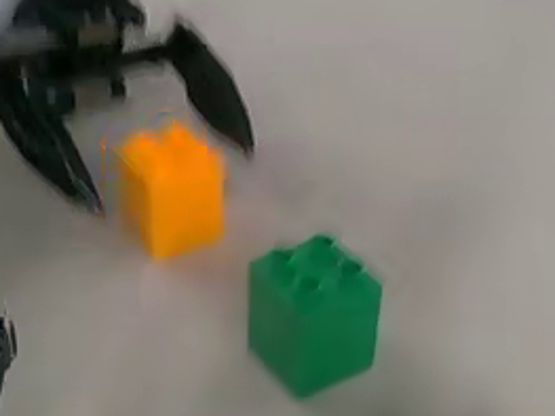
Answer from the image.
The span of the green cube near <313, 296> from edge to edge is 4 centimeters.
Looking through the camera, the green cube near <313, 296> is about 26 centimeters away.
